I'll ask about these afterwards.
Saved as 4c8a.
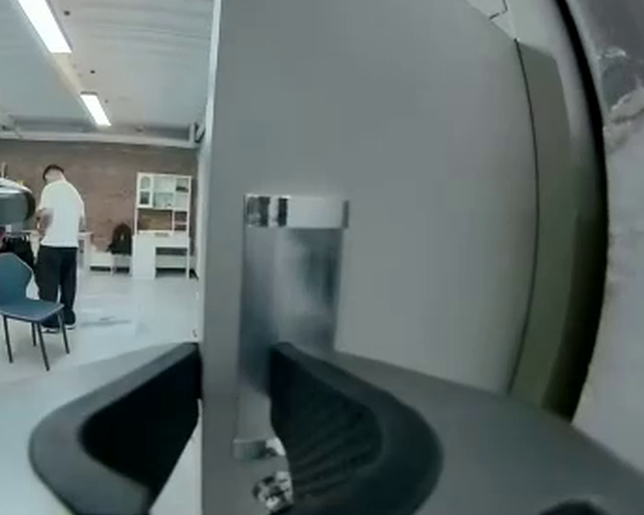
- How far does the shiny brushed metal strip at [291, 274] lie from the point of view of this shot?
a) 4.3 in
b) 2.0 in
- a) 4.3 in
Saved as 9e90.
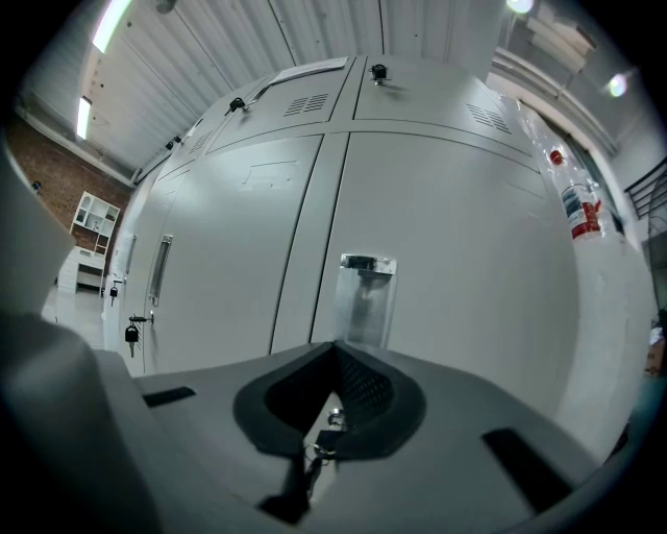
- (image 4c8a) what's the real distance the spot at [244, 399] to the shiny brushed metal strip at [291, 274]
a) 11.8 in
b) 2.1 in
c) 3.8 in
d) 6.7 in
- b) 2.1 in
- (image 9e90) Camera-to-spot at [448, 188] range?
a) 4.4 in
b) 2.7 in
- a) 4.4 in
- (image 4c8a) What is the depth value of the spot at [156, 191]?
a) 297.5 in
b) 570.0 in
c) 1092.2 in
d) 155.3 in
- d) 155.3 in
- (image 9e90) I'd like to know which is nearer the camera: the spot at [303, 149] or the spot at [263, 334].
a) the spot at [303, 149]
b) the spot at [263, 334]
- b) the spot at [263, 334]
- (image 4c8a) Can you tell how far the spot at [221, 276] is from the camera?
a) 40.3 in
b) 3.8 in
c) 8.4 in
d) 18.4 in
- b) 3.8 in
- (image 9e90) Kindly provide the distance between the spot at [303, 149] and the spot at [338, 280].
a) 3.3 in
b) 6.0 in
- b) 6.0 in
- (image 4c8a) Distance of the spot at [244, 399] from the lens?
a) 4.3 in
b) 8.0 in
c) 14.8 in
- a) 4.3 in
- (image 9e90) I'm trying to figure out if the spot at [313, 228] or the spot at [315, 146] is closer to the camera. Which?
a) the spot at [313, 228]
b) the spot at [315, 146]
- a) the spot at [313, 228]
